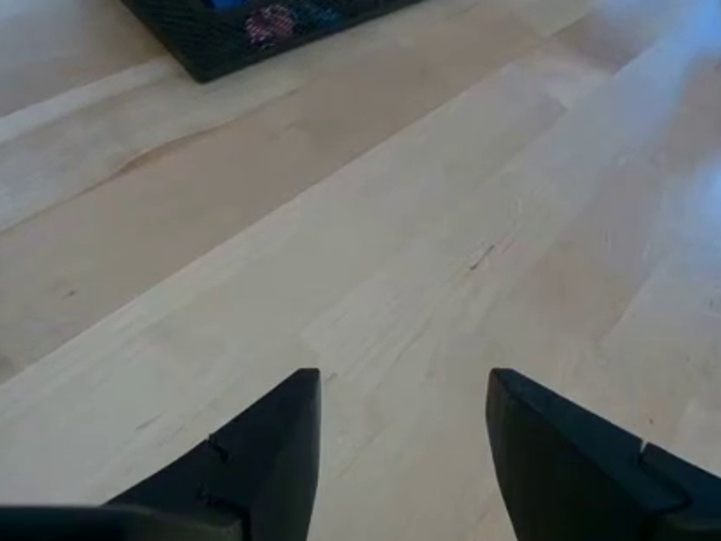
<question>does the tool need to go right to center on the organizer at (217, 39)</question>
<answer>No</answer>
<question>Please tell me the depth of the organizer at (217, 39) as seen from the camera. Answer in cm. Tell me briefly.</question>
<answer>24.7 cm.</answer>
